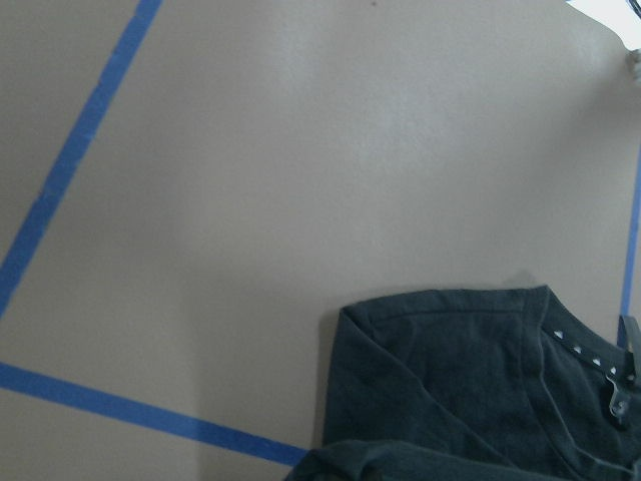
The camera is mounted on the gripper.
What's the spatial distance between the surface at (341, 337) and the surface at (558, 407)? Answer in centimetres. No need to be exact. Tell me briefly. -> Around 17cm.
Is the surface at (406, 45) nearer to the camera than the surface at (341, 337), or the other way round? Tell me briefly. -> The closer one is the surface at (341, 337).
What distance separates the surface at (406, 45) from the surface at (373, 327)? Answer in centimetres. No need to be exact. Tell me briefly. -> About 19cm, straight-line.
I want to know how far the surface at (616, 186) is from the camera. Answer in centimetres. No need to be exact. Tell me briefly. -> It's about 39cm away.
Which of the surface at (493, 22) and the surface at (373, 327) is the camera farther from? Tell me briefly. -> The surface at (493, 22), by depth.
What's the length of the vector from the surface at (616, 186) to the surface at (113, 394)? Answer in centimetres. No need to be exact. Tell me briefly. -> 40cm
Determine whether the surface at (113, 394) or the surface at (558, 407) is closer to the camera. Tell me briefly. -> The surface at (113, 394) is in front.
